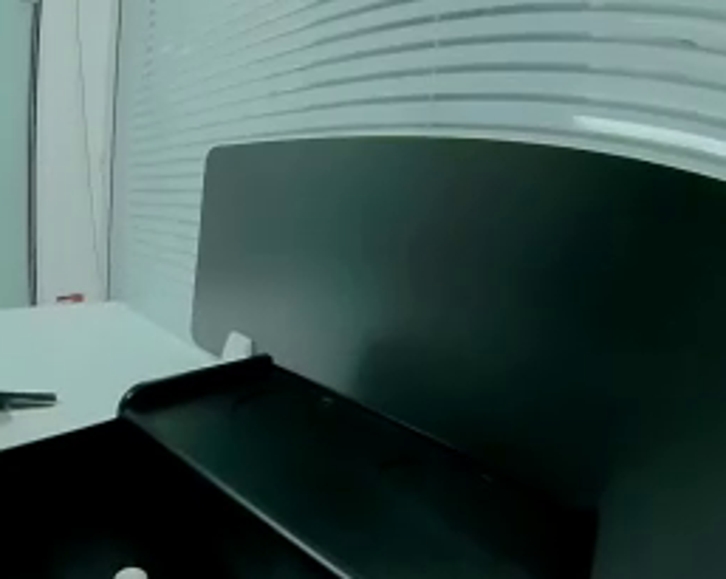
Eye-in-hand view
Distance of point 283,207 from the lens? Measure in meters. Number only. Answer: 0.403
the depth at point 317,281? Measure in meters. Number only. Answer: 0.381
Range to point 173,283? Measure in meters. Number only. Answer: 0.588
Is the separation between point 159,442 and the camera under 0.5 m? (yes/no) Answer: yes
whats closer to the camera point 470,490 or point 498,569 Answer: point 498,569
